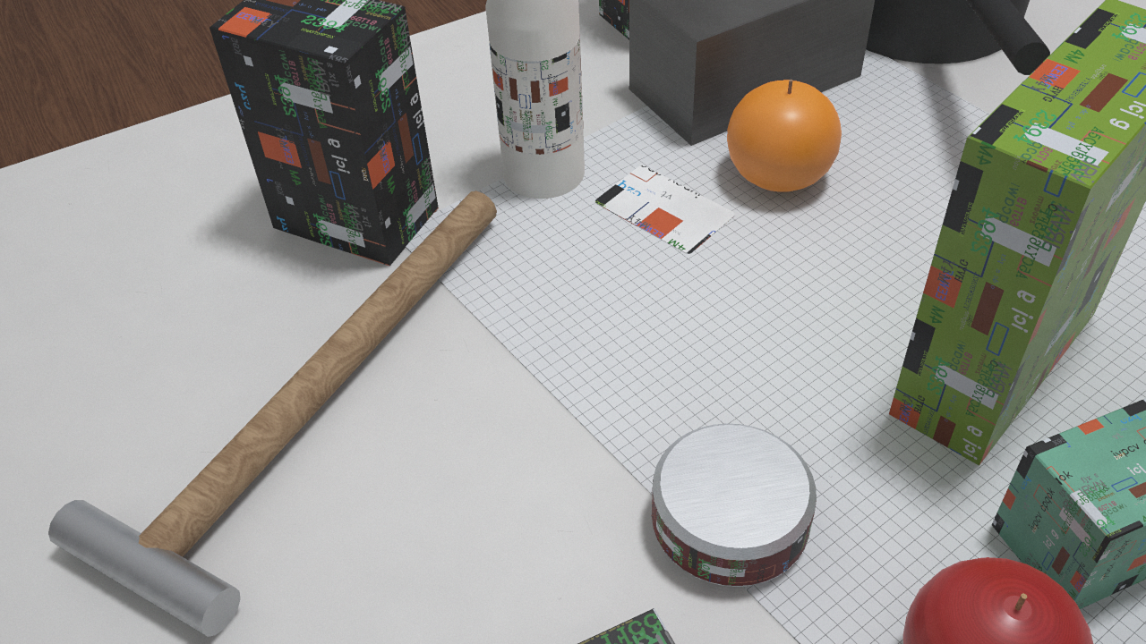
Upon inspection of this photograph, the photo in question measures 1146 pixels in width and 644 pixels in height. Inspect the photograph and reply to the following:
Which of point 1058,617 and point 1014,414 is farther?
point 1014,414

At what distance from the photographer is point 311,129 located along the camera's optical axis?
675 mm

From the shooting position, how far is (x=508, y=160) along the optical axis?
77.0 centimetres

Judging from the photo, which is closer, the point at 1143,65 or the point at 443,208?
the point at 1143,65

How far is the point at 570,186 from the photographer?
2.565 ft

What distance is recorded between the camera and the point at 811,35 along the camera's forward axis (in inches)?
31.72

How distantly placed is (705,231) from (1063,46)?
27.2 cm

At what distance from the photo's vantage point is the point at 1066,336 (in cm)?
63.3

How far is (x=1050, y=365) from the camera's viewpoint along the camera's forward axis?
639mm

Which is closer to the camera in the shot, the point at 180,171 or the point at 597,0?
the point at 180,171

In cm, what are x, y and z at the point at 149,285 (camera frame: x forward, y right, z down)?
(73.6, -28.7, -2.5)

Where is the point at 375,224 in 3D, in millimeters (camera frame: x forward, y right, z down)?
(713, -129, -64)

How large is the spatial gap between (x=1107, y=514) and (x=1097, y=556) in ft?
0.068

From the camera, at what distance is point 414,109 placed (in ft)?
2.321

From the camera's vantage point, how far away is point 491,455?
629 millimetres

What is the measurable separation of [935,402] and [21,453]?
529 mm

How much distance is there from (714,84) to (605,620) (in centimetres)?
40.6
